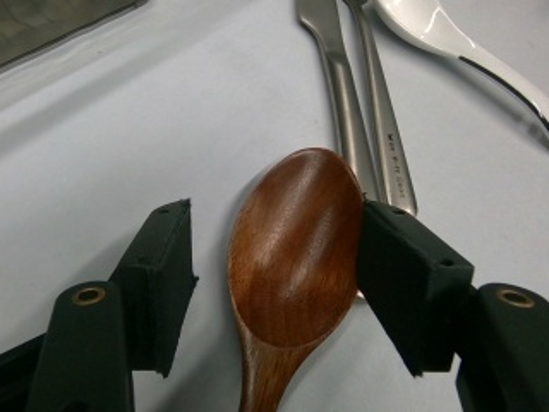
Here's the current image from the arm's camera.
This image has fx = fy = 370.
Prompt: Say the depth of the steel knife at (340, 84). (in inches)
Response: I'd estimate 6.6 inches.

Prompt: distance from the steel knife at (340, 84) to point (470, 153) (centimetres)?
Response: approx 6.7 centimetres

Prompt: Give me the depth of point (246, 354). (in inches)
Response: 3.7 inches.

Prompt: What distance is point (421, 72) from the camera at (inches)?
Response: Close to 7.6 inches.

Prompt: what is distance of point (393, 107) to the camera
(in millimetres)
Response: Estimated at 177 millimetres.

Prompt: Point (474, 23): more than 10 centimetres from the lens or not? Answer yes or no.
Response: Yes

